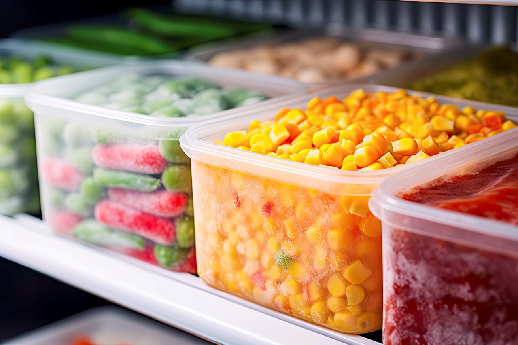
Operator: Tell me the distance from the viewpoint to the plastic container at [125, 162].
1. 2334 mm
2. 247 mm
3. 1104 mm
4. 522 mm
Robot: 4. 522 mm
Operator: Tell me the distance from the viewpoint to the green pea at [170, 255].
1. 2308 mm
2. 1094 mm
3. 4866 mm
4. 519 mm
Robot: 4. 519 mm
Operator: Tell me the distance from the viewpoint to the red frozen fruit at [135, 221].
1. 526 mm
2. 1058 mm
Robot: 1. 526 mm
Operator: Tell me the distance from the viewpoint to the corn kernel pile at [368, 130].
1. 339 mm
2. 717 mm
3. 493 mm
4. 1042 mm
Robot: 3. 493 mm
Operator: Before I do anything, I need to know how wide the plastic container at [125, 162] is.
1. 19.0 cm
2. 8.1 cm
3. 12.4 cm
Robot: 3. 12.4 cm
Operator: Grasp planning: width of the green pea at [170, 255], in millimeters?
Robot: 12 mm
